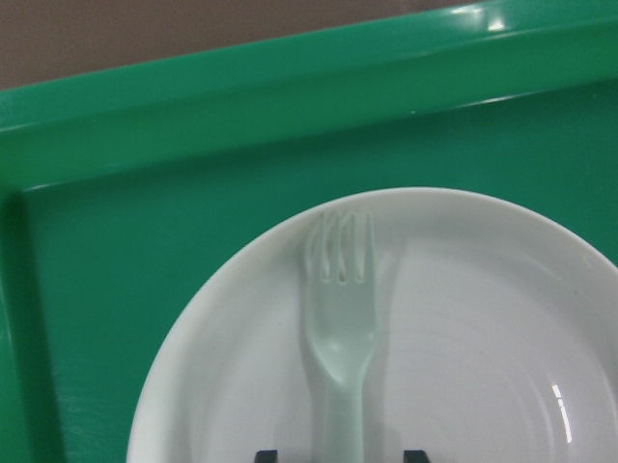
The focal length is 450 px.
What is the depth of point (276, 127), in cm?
15.9
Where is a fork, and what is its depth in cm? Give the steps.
Position in the image: (340, 311)
Endpoints: (306, 338), (375, 338)
Span in pixels = 375 - 306 = 69 px
True span ≈ 2.3 cm
Distance = focal length × true span / span in pixels = 450 × 2.3 / 69 = 15.0 cm
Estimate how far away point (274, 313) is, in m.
0.155
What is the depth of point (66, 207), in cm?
16.4
